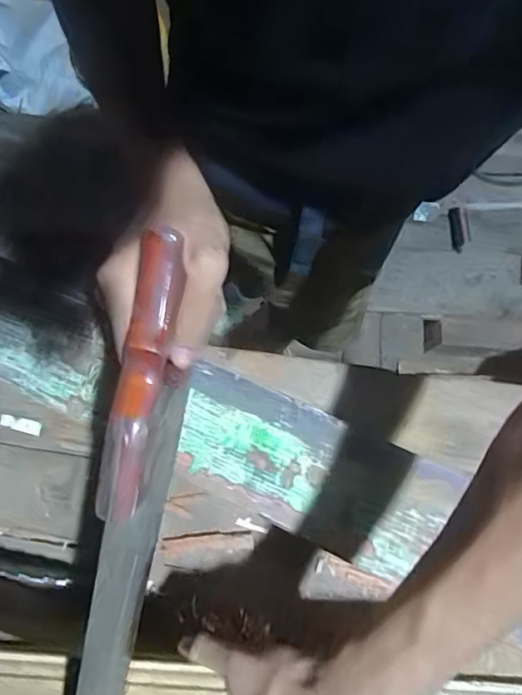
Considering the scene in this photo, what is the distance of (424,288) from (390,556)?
111.8cm

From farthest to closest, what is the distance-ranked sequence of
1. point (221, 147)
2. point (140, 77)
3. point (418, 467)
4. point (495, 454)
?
point (418, 467), point (221, 147), point (140, 77), point (495, 454)

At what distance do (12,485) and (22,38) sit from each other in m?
1.361

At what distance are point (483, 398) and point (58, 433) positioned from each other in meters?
0.430

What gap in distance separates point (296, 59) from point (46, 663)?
490 millimetres

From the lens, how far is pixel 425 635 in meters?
0.284

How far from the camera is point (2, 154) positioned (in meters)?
1.490

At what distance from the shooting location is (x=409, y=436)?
51.7 centimetres

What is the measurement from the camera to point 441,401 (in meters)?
0.527

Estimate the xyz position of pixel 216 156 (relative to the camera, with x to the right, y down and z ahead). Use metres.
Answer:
(-0.038, -0.163, 0.426)

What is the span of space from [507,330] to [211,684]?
1.282m

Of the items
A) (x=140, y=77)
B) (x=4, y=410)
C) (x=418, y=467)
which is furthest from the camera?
(x=4, y=410)

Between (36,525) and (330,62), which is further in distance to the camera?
(36,525)

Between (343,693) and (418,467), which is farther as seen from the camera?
(418,467)

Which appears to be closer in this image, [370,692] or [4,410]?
[370,692]

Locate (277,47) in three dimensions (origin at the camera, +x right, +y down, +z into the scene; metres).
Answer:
(0.013, -0.245, 0.406)

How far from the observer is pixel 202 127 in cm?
41.5

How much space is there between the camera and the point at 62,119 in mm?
1528

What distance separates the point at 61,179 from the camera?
4.974 ft

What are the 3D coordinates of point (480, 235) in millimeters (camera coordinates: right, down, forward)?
(608, -317, 1454)

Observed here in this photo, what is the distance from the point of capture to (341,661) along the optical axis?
0.305m

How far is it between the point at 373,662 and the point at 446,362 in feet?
3.779

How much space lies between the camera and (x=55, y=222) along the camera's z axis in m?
1.504
